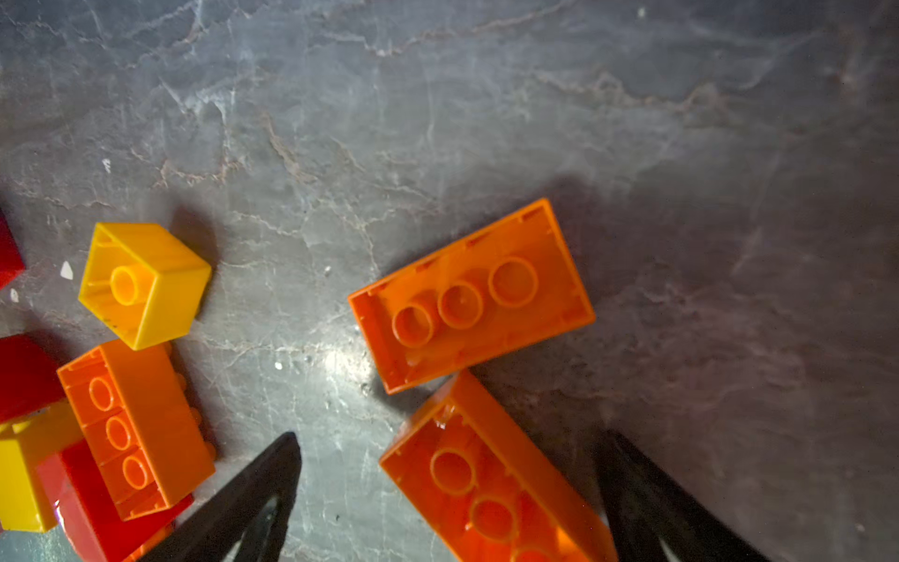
<question>What is the distance that the fingertips are from the orange brick at (138, 420)? Reply in plain English.</question>
<answer>About 0.118 m from the orange brick at (138, 420).</answer>
<question>How far is the red lego at (104, 539) beyond where the jaws currently end, along the gripper axis? Reply in plain English.</question>
<answer>That'd be 0.005 m.</answer>
<question>Which direction and how far sideways to align the fingertips with the red lego at (104, 539)? Reply in plain English.</question>
<answer>Close to 0.131 m to the left.</answer>
<question>In the wrist camera image, does the gripper need to move up or down to point straight at the red lego at (104, 539)? Reply in plain English.</question>
<answer>Down, in its own frame.</answer>
